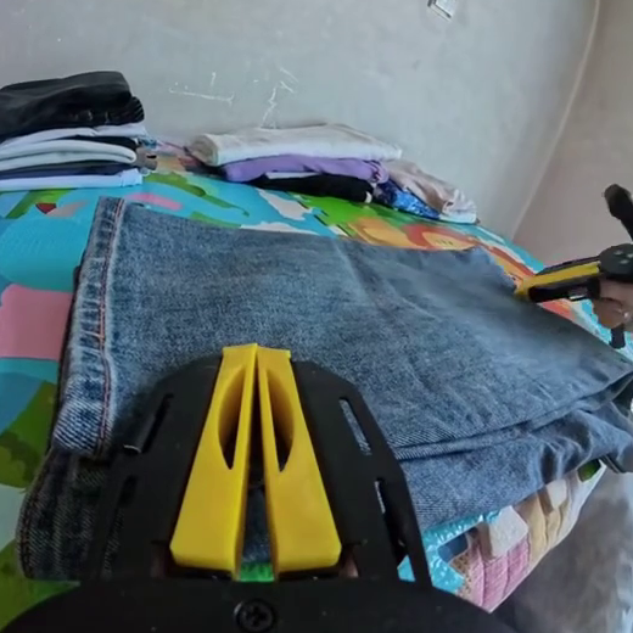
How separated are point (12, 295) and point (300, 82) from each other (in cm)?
104.4

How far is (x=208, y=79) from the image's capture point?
82.7cm

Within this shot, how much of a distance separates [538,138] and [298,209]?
1706 mm

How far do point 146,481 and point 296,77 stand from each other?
3.835 feet

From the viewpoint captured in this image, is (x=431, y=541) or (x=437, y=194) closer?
(x=431, y=541)

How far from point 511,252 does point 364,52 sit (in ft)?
2.58

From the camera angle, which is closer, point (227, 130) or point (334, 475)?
point (334, 475)

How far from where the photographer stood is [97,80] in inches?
18.00

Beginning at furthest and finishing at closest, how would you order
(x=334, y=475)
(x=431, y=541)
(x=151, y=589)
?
1. (x=431, y=541)
2. (x=334, y=475)
3. (x=151, y=589)

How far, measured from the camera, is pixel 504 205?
173.7 cm

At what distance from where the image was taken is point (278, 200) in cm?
67.2

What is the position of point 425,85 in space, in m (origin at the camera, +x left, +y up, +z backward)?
(-0.434, 0.869, -1.125)

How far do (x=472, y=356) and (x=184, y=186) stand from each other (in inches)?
21.79

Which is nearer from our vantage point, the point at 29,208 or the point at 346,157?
the point at 29,208

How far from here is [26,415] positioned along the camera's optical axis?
5.86 inches

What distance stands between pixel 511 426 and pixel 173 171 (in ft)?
2.46

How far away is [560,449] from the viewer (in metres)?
0.24

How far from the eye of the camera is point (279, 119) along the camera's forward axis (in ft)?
3.29

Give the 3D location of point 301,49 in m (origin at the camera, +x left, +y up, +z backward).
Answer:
(0.018, 0.817, -0.882)

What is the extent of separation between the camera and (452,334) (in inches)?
12.15

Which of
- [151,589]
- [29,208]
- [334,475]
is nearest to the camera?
[151,589]

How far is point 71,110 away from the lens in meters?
0.40

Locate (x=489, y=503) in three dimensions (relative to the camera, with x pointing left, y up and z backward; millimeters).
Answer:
(-114, -114, -185)
